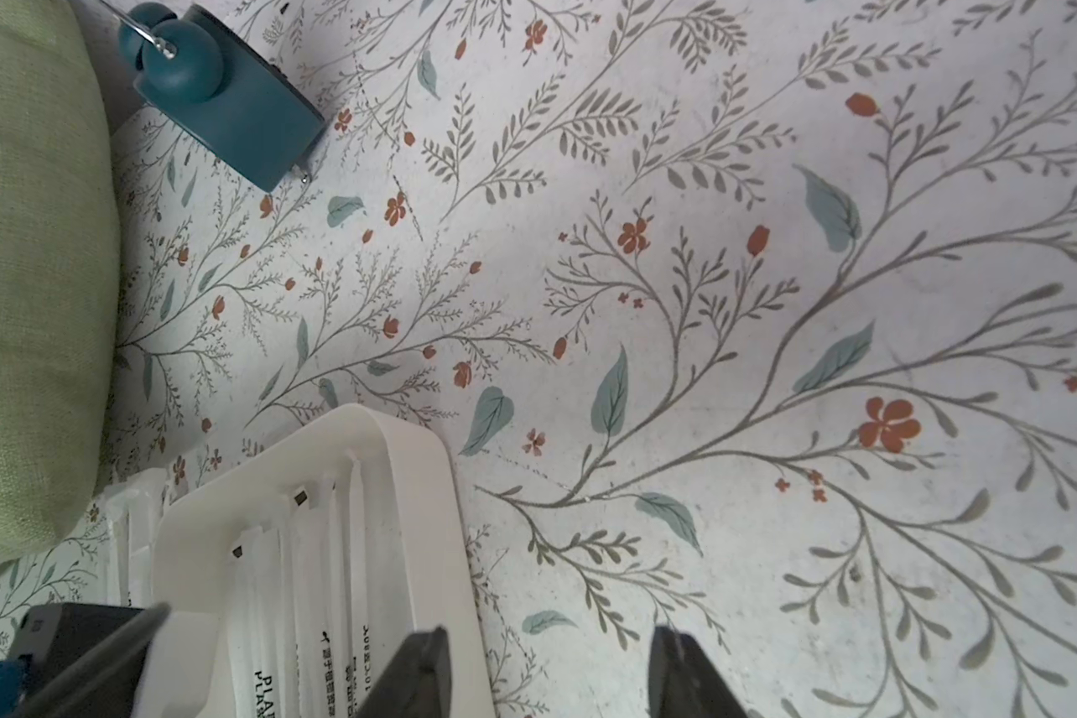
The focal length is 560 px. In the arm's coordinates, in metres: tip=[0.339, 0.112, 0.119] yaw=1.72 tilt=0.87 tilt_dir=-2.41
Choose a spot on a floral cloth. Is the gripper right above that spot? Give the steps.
Floral cloth: at (824, 216)
Where the gripper would land: (733, 583)
Error right in the picture ≈ 0.039 m
Error up in the picture ≈ 0.110 m
Picture right, in the arm's axes = (cos(yaw), sin(yaw)) = (cos(1.72), sin(1.72)) = (-0.149, 0.989)
Picture up, in the arm's axes = (-sin(yaw), cos(yaw)) = (-0.989, -0.149)
Move = error right · picture right + error up · picture up = 0.039 · (-0.149, 0.989) + 0.110 · (-0.989, -0.149) = (-0.115, 0.022) m
Goal = tip + move = (0.339, 0.112) + (-0.115, 0.022) = (0.224, 0.134) m
Distance to move = √((-0.115)² + 0.022²) = 0.117 m
Lined up (within 0.02 m)? 0.117 ≥ 0.02, so no
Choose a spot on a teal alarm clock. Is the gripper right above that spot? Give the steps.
Teal alarm clock: at (204, 76)
Where the gripper would land: (733, 583)
Error right in the picture ≈ -0.226 m
Error up in the picture ≈ 0.218 m
Picture right, in the arm's axes = (cos(yaw), sin(yaw)) = (cos(1.72), sin(1.72)) = (-0.149, 0.989)
Picture up, in the arm's axes = (-sin(yaw), cos(yaw)) = (-0.989, -0.149)
Move = error right · picture right + error up · picture up = -0.226 · (-0.149, 0.989) + 0.218 · (-0.989, -0.149) = (-0.182, -0.256) m
Goal = tip + move = (0.339, 0.112) + (-0.182, -0.256) = (0.157, -0.144) m
Distance to move = √((-0.182)² + (-0.256)²) = 0.314 m
Lined up (within 0.02 m)? 0.314 ≥ 0.02, so no
